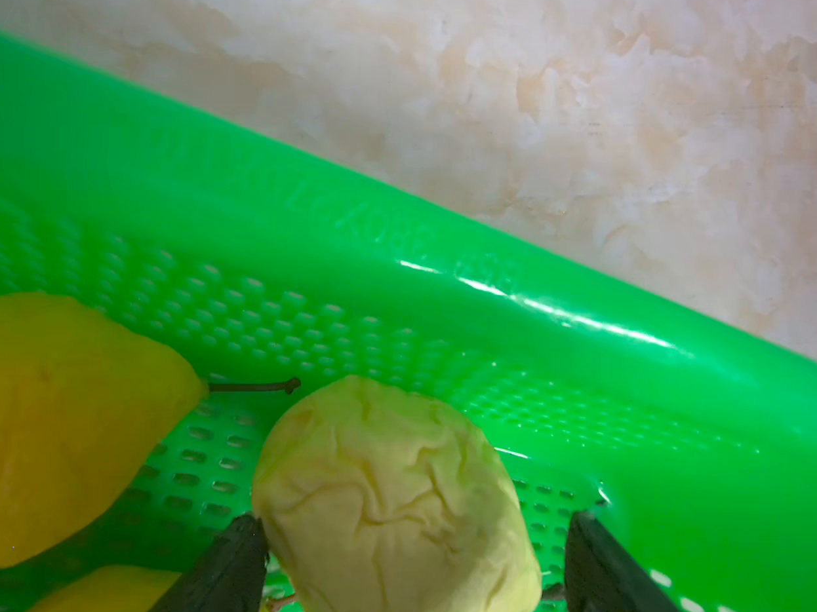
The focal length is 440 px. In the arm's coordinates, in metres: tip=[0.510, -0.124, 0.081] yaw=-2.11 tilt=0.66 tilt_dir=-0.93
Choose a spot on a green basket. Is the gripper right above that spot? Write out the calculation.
Green basket: pixel (454, 272)
Where the gripper would land: (402, 541)
Gap right in the image ≈ -0.001 m
Gap up in the image ≈ 0.051 m
Image right, in the arm's axes = (cos(yaw), sin(yaw)) = (cos(-2.11), sin(-2.11)) = (-0.513, -0.858)
Image up, in the arm's axes = (-sin(yaw), cos(yaw)) = (0.858, -0.513)
Move = gap right × image right + gap up × image up = -0.001 × (-0.513, -0.858) + 0.051 × (0.858, -0.513) = (0.044, -0.025) m
New position = tip + move = (0.510, -0.124) + (0.044, -0.025) = (0.554, -0.149) m
Length of the move = √(0.044² + (-0.025)²) = 0.051 m
Lined up (within 0.02 m)? 0.051 ≥ 0.02, so no
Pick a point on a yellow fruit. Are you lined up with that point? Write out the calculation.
Yellow fruit: pixel (11, 421)
Where the gripper would land: (402, 541)
Gap right in the image ≈ -0.076 m
Gap up in the image ≈ 0.027 m
Image right, in the arm's axes = (cos(yaw), sin(yaw)) = (cos(-2.11), sin(-2.11)) = (-0.513, -0.858)
Image up, in the arm's axes = (-sin(yaw), cos(yaw)) = (0.858, -0.513)
Move = gap right × image right + gap up × image up = -0.076 × (-0.513, -0.858) + 0.027 × (0.858, -0.513) = (0.062, 0.051) m
New position = tip + move = (0.510, -0.124) + (0.062, 0.051) = (0.572, -0.073) m
Length of the move = √(0.062² + 0.051²) = 0.080 m
Lined up (within 0.02 m)? 0.080 ≥ 0.02, so no
